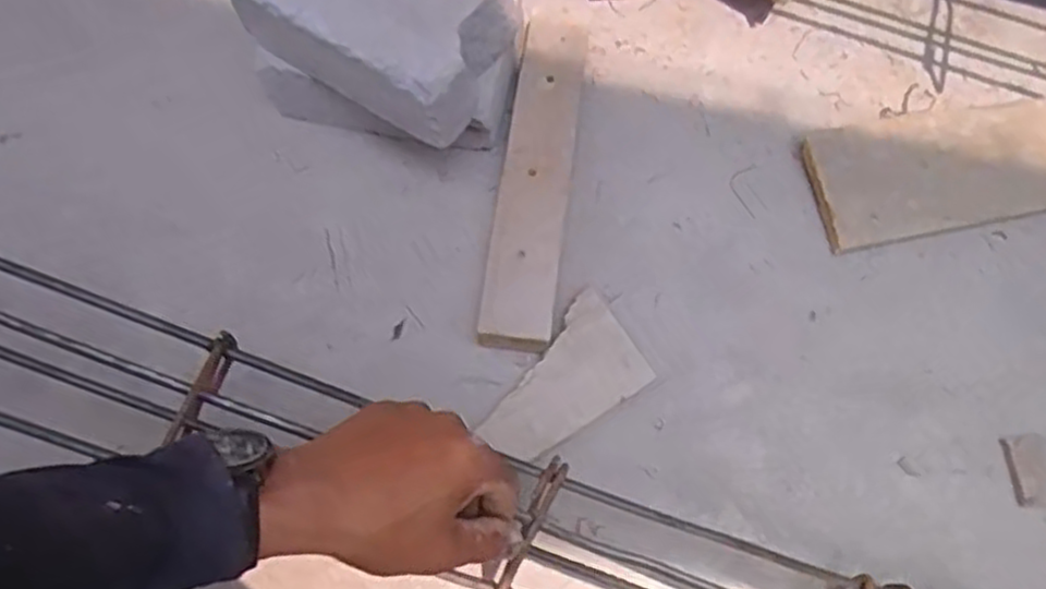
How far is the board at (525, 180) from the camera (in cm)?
68.2
